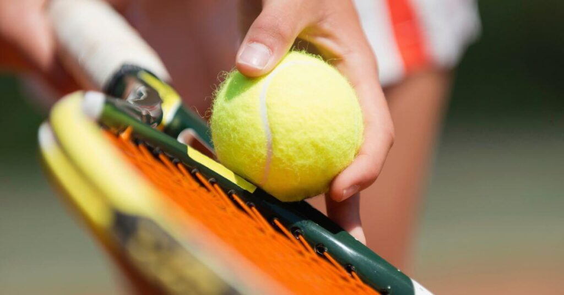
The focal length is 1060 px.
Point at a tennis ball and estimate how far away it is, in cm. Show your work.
Location: (288, 127)
Edges: (211, 134), (361, 119)
Span in the image = sqrt((361 - 211)**2 + (134 - 119)**2) = 151 px
True span ~ 6.7 cm
Depth = focal length * true span / span in the image = 1060 * 6.7 / 151 = 47.0 cm
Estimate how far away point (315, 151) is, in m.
0.466
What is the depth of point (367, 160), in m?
0.480
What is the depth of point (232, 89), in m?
0.481
